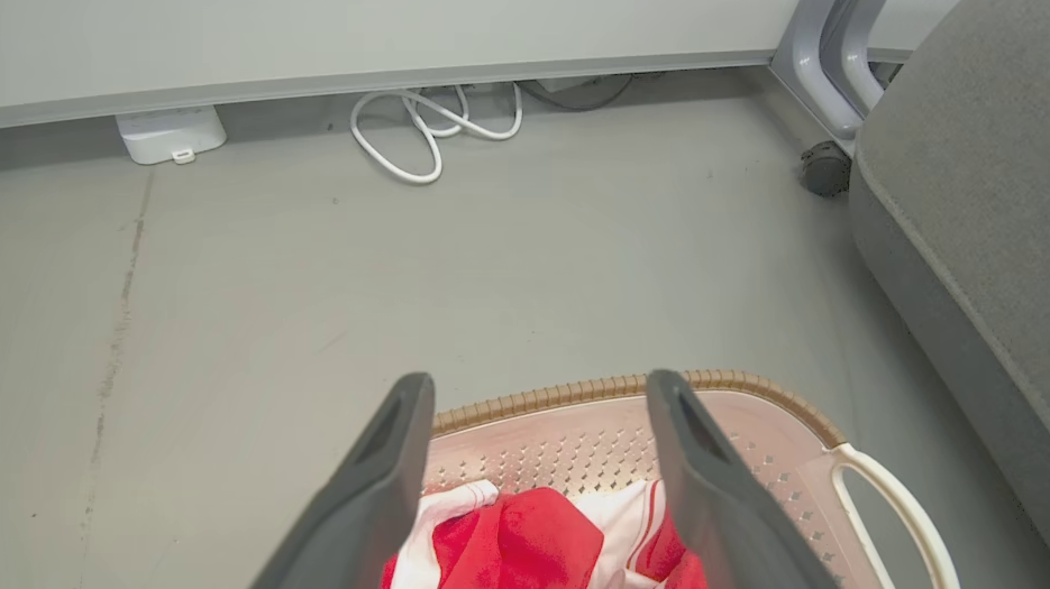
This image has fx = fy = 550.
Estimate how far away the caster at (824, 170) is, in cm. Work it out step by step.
Real span ≈ 6.7 cm
Edge pixels: (823, 198), (827, 140)
Span in the image = √((827 - 823)² + (198 - 140)²) = 58 px
Distance = focal length × real span / span in the image = 550 × 6.7 / 58 = 63.5 cm
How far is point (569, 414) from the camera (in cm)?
31.3
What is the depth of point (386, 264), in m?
0.529
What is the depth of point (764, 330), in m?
0.548
